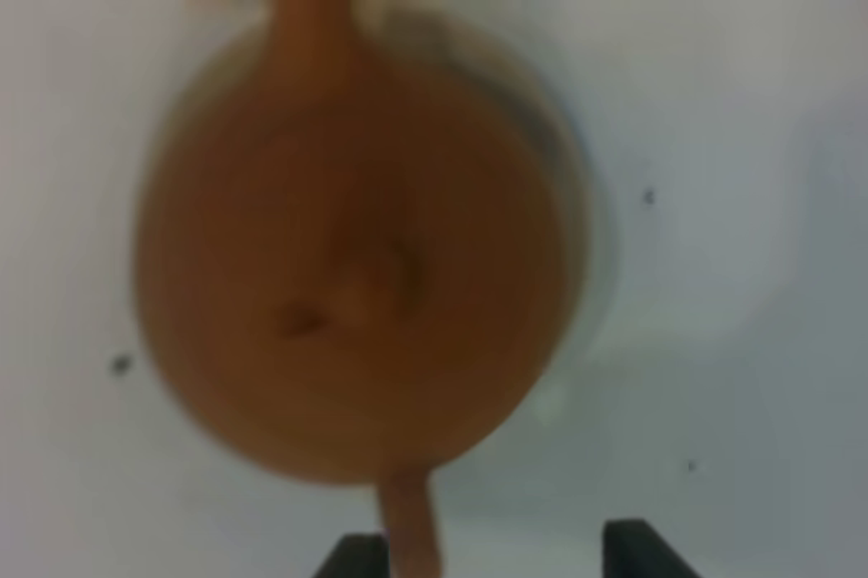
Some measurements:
Q: Is the brown teapot near (352, 278) displaced by more than 1 cm from the gripper's pointing axis?
A: No
B: Yes
A: B
Q: Which lateral direction increases the gripper's distance from the handle near (406, 508)?
A: right
B: left
A: A
Q: The handle near (406, 508) is the goal: which vertical direction on screen gets the brown teapot near (352, 278) there?
A: down
B: up
A: A
